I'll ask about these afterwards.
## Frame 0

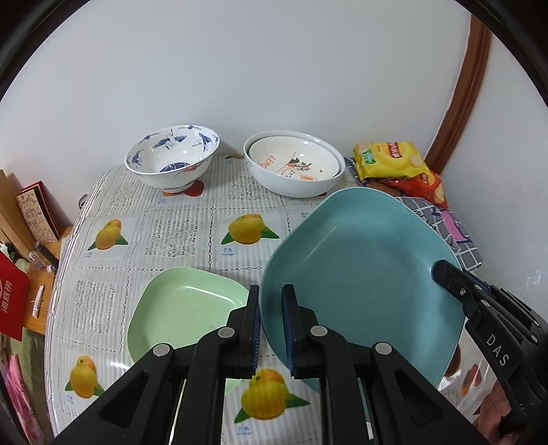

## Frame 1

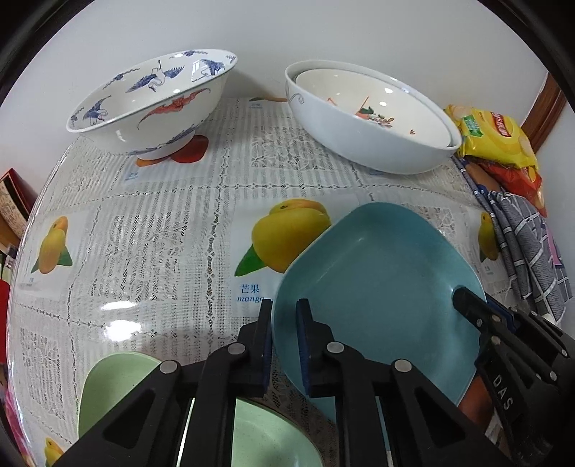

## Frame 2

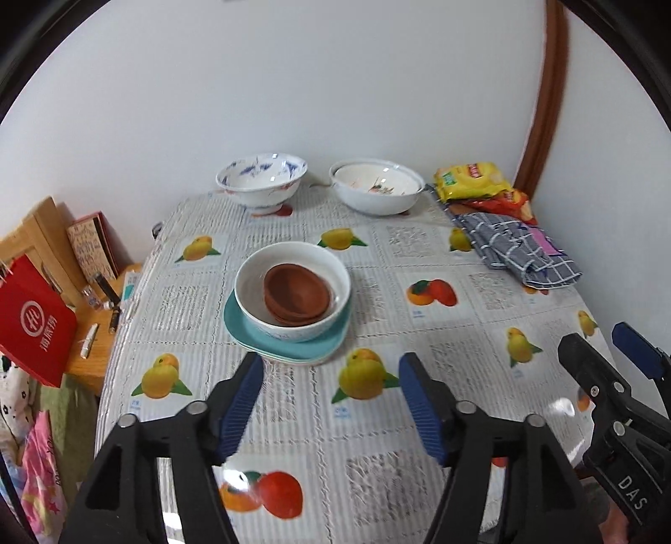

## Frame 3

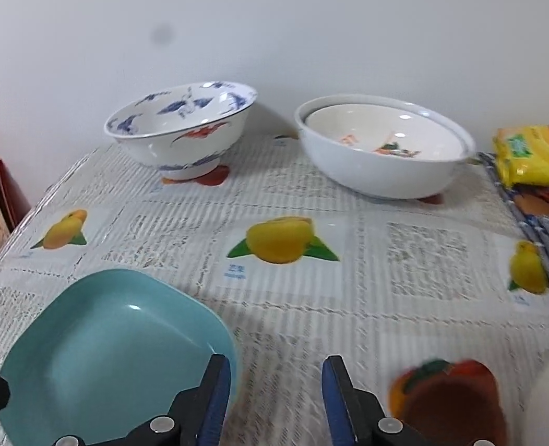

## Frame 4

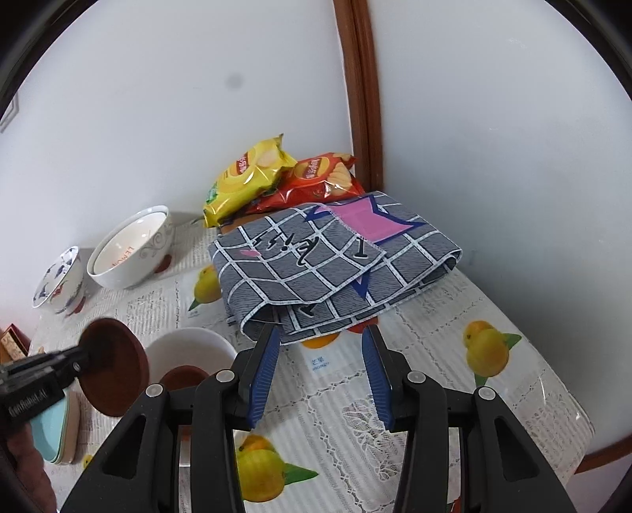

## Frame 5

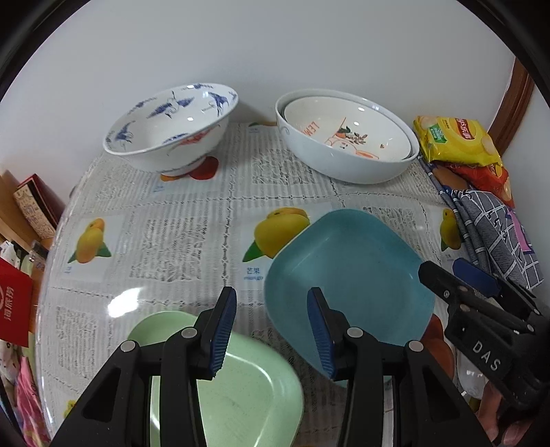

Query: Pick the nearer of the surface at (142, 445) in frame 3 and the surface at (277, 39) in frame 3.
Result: the surface at (142, 445) in frame 3
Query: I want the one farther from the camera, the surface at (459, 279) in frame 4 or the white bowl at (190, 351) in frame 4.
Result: the surface at (459, 279) in frame 4
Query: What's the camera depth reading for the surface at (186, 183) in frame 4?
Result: 424 mm
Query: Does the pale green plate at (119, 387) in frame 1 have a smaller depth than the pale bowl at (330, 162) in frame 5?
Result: yep
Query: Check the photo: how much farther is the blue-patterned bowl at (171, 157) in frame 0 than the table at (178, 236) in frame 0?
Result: 85 mm
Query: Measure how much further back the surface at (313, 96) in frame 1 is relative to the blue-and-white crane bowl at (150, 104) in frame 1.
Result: 30 mm
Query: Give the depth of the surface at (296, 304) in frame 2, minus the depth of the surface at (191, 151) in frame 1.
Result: 84 mm
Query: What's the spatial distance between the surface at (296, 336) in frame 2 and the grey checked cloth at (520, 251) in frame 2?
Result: 384 mm
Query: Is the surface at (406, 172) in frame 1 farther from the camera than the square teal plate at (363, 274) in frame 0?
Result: yep
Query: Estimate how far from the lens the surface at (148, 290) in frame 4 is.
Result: 309 mm
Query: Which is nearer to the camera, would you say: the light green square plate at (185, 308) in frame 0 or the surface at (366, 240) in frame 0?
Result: the surface at (366, 240) in frame 0
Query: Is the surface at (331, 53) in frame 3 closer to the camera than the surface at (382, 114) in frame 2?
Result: yep
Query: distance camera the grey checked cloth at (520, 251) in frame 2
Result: 347 mm
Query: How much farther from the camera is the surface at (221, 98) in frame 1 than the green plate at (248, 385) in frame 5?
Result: 116 mm
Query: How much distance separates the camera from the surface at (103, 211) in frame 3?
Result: 328 mm
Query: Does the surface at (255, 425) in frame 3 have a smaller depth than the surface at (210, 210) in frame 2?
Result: yep
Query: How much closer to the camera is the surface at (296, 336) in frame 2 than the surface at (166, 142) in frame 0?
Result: 132 mm
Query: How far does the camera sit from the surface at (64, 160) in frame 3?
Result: 520 mm
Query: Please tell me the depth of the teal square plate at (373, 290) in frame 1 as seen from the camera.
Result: 136 mm
